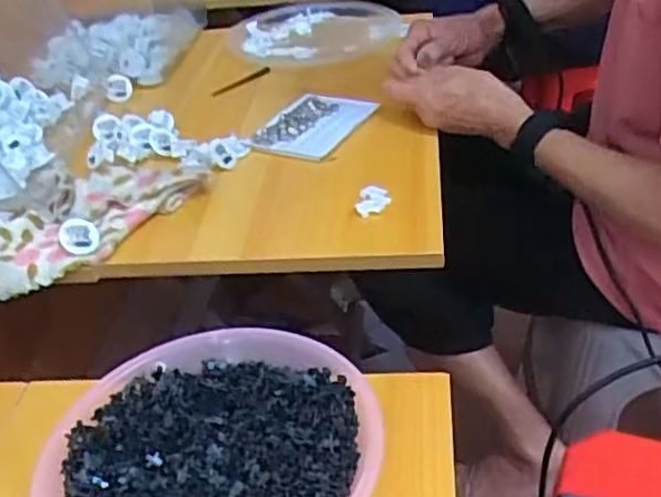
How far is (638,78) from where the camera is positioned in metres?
0.658

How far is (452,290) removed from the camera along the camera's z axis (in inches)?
34.56

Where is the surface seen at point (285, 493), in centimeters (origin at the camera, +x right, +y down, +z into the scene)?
(-2.5, 13.6, 39.5)

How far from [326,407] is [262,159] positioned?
37.6cm

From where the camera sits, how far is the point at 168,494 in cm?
40.8

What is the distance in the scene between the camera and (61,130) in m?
0.821

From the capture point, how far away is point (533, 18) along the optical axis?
87.4cm

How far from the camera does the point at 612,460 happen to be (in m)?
0.680

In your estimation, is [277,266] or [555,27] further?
[555,27]

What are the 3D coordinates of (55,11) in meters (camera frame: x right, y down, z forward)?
(-0.315, -0.269, 0.854)

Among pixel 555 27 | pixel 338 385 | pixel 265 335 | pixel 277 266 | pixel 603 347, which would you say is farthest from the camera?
pixel 555 27

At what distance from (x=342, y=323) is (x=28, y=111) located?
0.635 m

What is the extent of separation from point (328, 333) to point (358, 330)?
5.7 centimetres

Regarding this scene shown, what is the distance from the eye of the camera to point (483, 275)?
857 mm

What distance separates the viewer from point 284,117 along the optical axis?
790 millimetres

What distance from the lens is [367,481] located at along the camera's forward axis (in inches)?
15.01

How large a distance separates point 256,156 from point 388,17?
36.5 cm

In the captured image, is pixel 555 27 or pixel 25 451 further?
pixel 555 27

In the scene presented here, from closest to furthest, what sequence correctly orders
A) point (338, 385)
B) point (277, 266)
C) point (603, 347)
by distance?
point (338, 385) → point (277, 266) → point (603, 347)

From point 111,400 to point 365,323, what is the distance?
791 millimetres

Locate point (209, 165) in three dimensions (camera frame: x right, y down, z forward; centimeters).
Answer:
(-12.0, -8.2, 73.2)

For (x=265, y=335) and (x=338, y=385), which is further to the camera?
(x=265, y=335)

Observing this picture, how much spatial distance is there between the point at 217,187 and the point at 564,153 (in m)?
0.335
